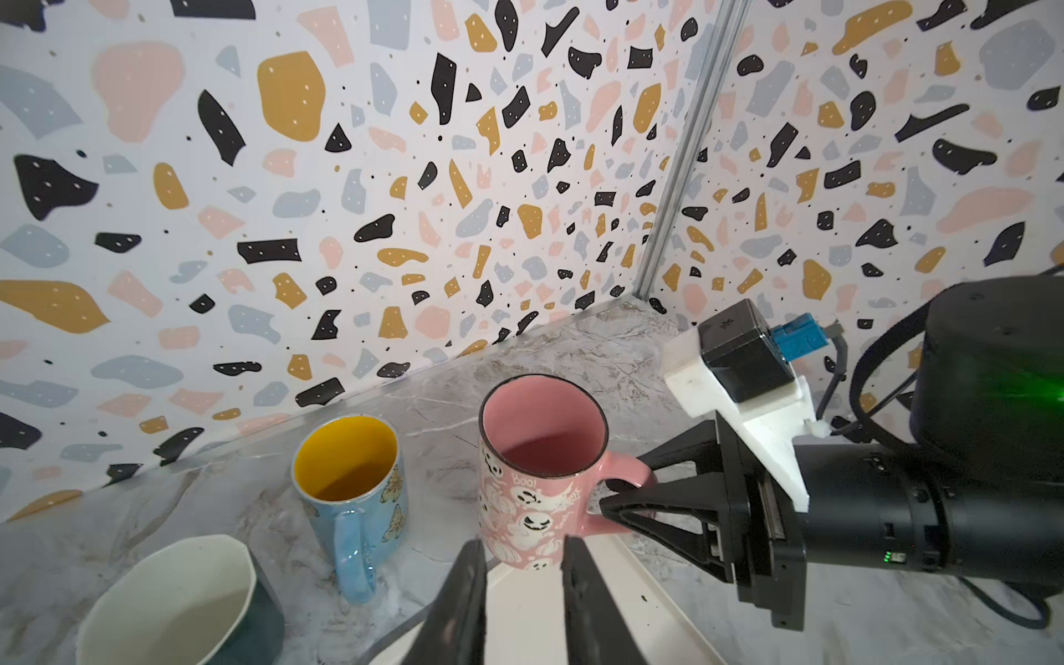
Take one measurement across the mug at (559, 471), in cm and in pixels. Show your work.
True span ≈ 10.9 cm
Opposite edges: (480, 472), (651, 470)
Span in the image = √((651 - 480)² + (472 - 470)²) = 171 px
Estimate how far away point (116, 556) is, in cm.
33.9
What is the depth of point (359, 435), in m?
0.351
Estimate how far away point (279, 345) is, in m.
0.438
